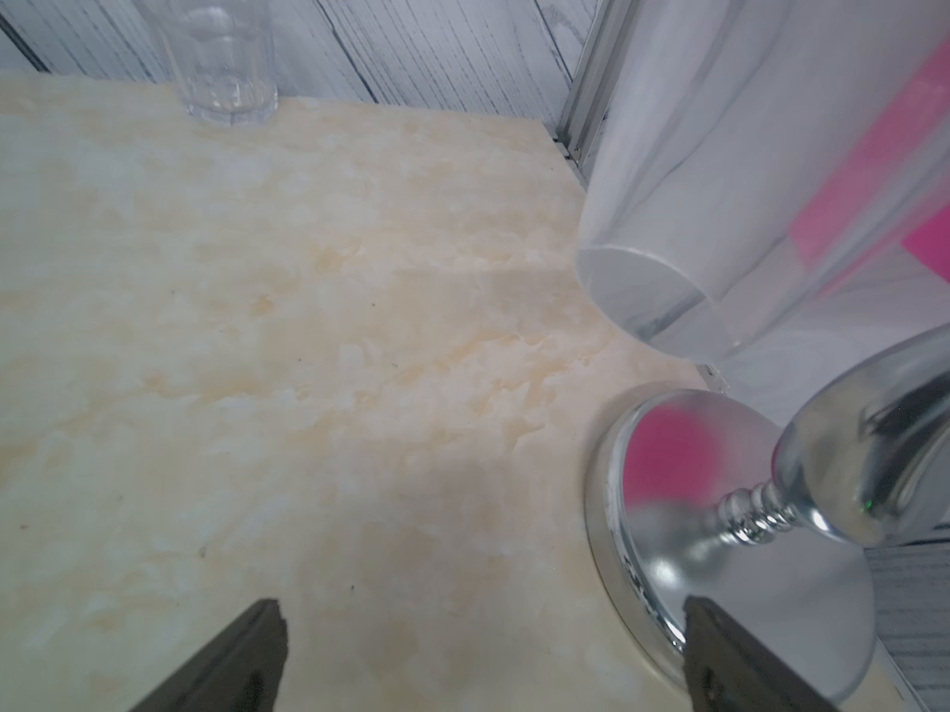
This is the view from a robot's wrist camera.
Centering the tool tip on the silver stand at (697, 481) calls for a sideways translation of 10 cm right.
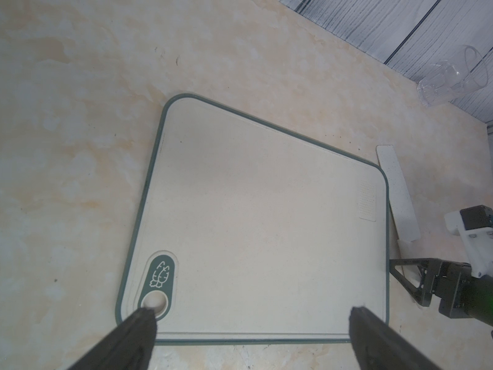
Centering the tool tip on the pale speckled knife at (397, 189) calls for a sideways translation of 31 cm right.
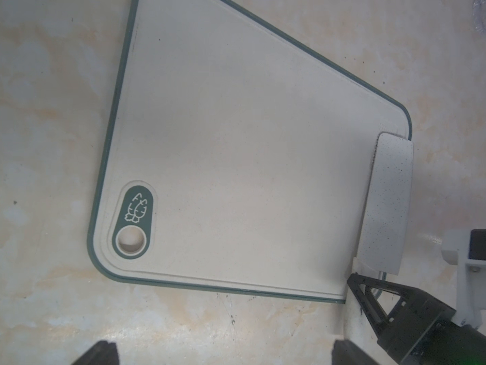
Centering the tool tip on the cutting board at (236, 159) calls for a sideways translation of 3 cm right.
